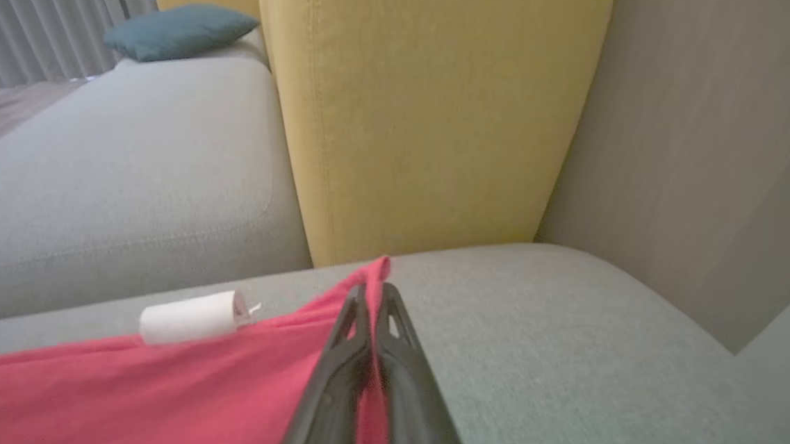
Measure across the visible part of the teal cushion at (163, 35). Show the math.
Actual size ≈ 52.4 cm
Opposite edges: (111, 47), (251, 17)
Size in pixels = √((251 - 111)² + (47 - 17)²) = 143 px
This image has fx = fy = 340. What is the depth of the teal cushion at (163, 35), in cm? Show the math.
Distance from the camera = focal length × actual size / size in pixels = 340 × 52.4 / 143 = 124.6 cm
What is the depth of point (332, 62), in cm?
27.6
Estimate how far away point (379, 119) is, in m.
0.304
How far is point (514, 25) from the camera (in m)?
0.279
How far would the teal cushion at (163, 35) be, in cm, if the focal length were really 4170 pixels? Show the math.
Distance from the camera = focal length × actual size / size in pixels = 4170 × 52.4 / 143 = 1528.0 cm
